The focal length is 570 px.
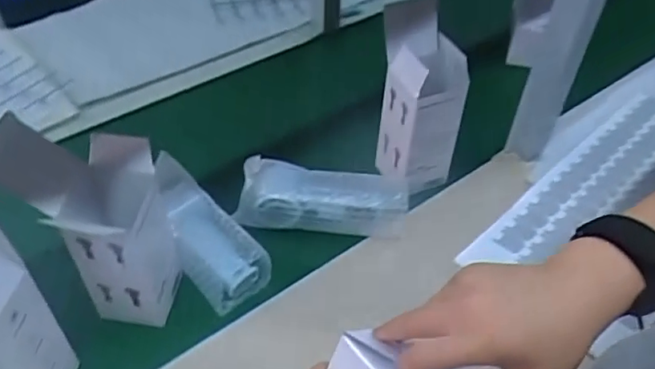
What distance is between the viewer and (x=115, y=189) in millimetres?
537

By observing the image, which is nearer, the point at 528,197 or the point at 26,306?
the point at 26,306

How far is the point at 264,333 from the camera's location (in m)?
0.639

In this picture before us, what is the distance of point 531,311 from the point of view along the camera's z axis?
0.320 m

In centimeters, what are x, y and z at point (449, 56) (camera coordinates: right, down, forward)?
(14.3, -15.0, 67.8)

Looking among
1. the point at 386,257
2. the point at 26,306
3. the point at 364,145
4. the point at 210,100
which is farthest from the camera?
the point at 364,145

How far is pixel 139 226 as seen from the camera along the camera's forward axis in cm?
55.6

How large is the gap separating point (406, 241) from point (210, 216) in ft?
0.780

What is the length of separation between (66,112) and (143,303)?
416mm

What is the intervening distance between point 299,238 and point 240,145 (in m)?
0.325

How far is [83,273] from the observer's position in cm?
55.3

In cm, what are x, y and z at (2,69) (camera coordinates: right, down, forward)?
(-50.9, -18.0, 88.9)

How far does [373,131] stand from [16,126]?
56.2cm

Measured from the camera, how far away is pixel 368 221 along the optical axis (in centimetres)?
68.8

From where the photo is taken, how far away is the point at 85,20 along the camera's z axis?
40.88 inches

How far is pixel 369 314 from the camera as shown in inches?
26.95

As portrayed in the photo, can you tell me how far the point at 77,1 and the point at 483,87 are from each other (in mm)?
718

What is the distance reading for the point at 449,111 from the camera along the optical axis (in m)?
0.722

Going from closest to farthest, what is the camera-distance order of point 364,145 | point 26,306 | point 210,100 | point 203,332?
1. point 26,306
2. point 203,332
3. point 210,100
4. point 364,145

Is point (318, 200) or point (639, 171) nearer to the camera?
point (318, 200)

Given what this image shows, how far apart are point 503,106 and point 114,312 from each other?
585mm

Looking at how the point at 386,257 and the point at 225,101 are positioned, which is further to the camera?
the point at 225,101

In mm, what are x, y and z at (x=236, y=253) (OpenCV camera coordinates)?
(-100, 75, 622)
